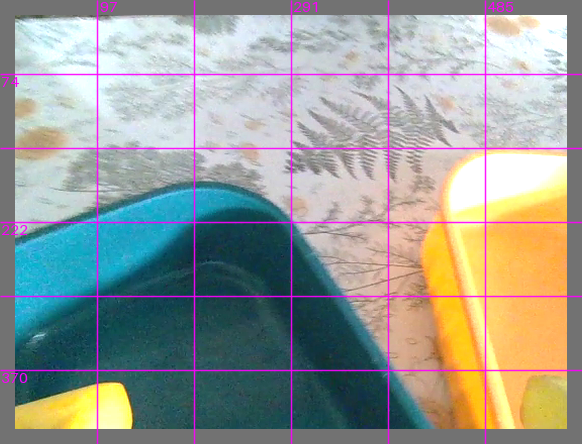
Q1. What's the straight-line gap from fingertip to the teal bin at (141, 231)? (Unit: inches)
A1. About 5.4 in

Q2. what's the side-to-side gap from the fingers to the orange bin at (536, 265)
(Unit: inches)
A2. 5.8 in right

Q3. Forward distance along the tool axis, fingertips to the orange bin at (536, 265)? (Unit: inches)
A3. About 6.7 in

